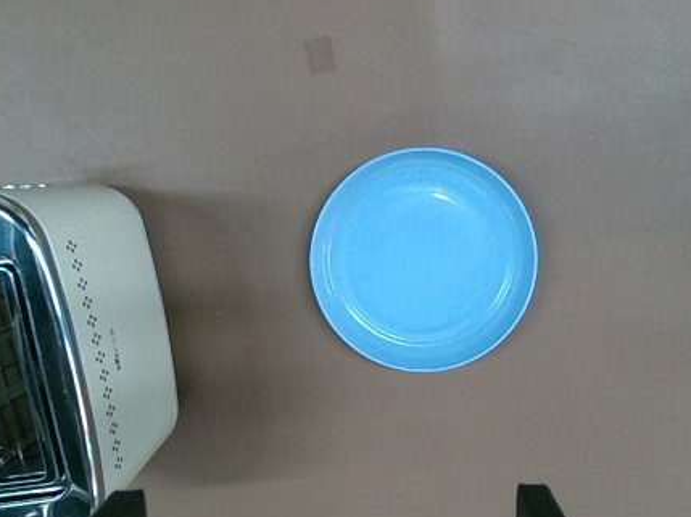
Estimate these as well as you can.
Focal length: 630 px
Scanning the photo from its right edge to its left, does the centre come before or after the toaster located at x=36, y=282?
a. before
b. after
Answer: a
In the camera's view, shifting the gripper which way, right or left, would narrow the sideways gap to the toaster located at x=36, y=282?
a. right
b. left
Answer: b
